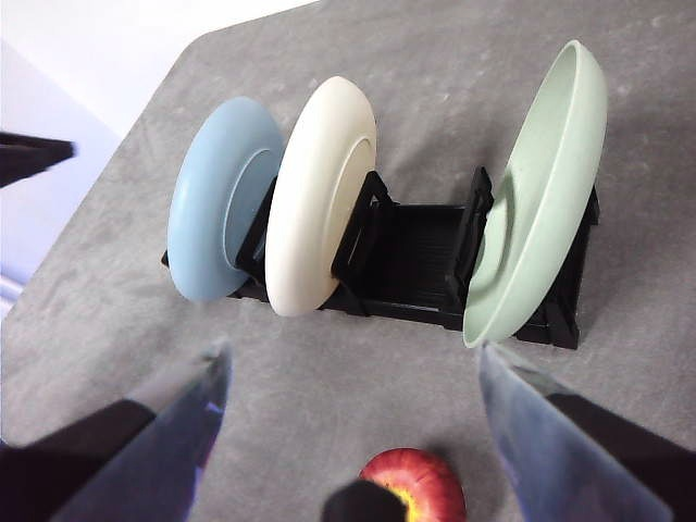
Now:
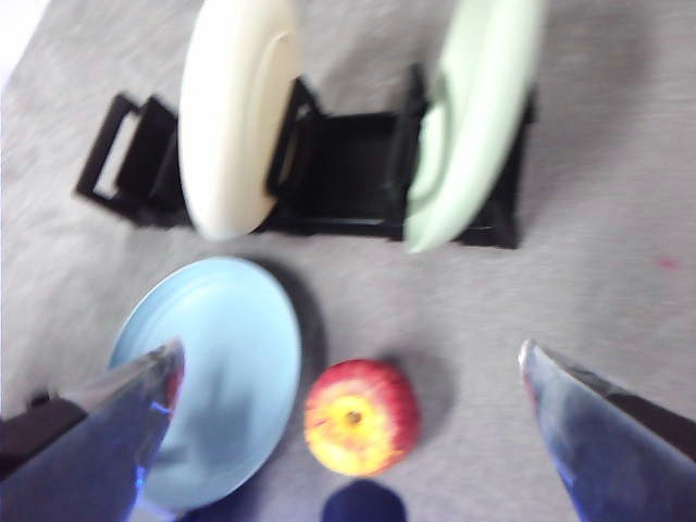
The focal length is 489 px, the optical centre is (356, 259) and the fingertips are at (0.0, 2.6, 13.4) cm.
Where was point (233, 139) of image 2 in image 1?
[310, 228]
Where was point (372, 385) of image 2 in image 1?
[419, 477]
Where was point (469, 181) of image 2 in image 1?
[528, 276]
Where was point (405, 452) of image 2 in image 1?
out of view
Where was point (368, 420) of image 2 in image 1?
[413, 514]
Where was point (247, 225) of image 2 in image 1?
[313, 302]
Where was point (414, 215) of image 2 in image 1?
[473, 306]
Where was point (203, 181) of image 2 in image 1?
[280, 259]
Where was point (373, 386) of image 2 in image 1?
[420, 478]
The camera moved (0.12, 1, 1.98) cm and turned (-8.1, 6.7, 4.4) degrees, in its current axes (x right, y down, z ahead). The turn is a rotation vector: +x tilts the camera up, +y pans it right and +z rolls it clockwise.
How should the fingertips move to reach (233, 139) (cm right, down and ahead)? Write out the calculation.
Same point in image 1: (310, 228)
Lens distortion: small
With the camera's turn undone = (310, 228) rotated by (8.1, -6.7, -4.4) degrees = (245, 162)
Shift in y = 162 − 139 = 23 px
Pixels from centre = 162 − 259 = -97 px
Depth = (focal length × move down − pixels from centre × move ahead) / shift = (489 × 1 − (-97) × 1.98) / 23 = (489 − (-192.06)) / 23 = 681.06 / 23 = 29.6 cm
Right of the camera = (x − centre x) × depth / focal length = (233 − 356) × 29.6 / 489 = -7.4 cm
Down from the camera = (y − centre y) × depth / focal length = (139 − 259) × 29.6 / 489 = -7.3 cm
Offset = (right, down, depth) − fingertips = (-7.4, -7.3, 29.6) − (0.0, 2.6, 13.4) = (-7.4, -9.9, 16.2) cm
Is that point where the fingertips would close? no
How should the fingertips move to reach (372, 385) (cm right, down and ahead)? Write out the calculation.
Same point in image 1: (419, 477)
Lens distortion: small
With the camera's turn undone = (419, 477) rotated by (8.1, -6.7, -4.4) degrees = (373, 394)
Shift in y = 394 − 385 = 9 px, too small to triangulate
Depth ≈ 31.4 cm
Right of the camera = (x − centre x) × depth / focal length = (372 − 356) × 31.4 / 489 = 1.0 cm
Down from the camera = (y − centre y) × depth / focal length = (385 − 259) × 31.4 / 489 = 8.1 cm
Offset = (right, down, depth) − fingertips = (1.0, 8.1, 31.4) − (0.0, 2.6, 13.4) = (1.0, 5.5, 18.0) cm
Is that point where the fingertips would close? no
